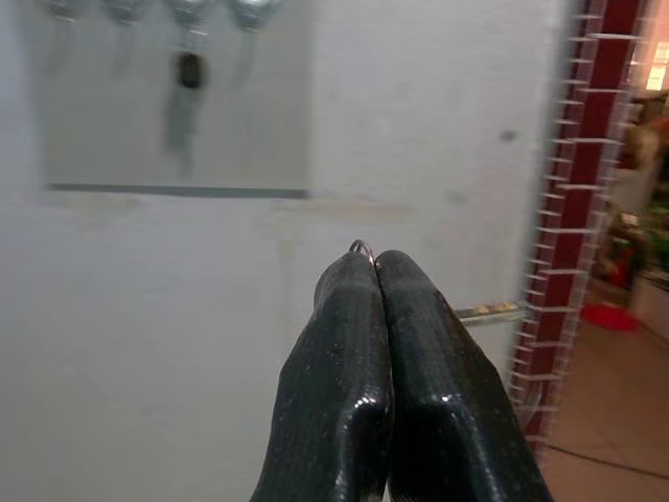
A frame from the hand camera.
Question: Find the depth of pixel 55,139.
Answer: Somewhere near 47.5 cm.

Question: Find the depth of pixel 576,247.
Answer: Somewhere near 50.9 cm.

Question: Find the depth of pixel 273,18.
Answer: Somewhere near 43.9 cm.

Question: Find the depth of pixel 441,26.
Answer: Somewhere near 45.2 cm.

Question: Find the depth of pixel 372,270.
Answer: Somewhere near 8.7 cm.

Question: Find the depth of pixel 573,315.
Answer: Somewhere near 53.9 cm.

